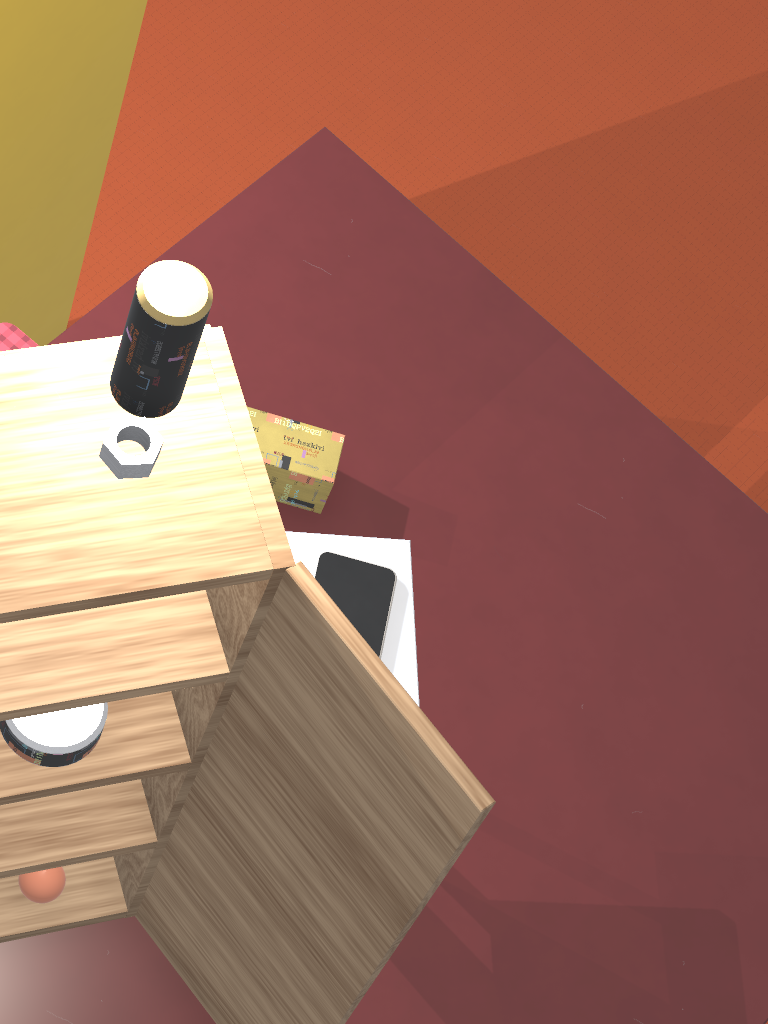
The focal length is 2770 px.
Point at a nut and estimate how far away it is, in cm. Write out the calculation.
Pixel: (133, 433)
Edge pixels: (117, 477), (145, 417)
Apparent size = sqrt((145 - 117)^2 + (477 - 417)^2) = 66 px
Physical size: about 4.9 cm
Distance = focal length * physical size / apparent size = 2770 * 4.9 / 66 = 205.7 cm
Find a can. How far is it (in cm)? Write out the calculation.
Pixel: (160, 338)
Edge pixels: (124, 328), (196, 349)
Apparent size = sqrt((196 - 124)^2 + (349 - 328)^2) = 75 px
Physical size: about 5.2 cm
Distance = focal length * physical size / apparent size = 2770 * 5.2 / 75 = 192.1 cm
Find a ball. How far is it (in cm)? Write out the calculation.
Pixel: (43, 884)
Edge pixels: (21, 891), (65, 882)
Apparent size = sqrt((65 - 21)^2 + (891 - 882)^2) = 45 px
Physical size: about 4.0 cm
Distance = focal length * physical size / apparent size = 2770 * 4.0 / 45 = 246.2 cm
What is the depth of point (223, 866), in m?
2.333
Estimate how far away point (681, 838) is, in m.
2.739
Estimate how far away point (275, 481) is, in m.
2.783
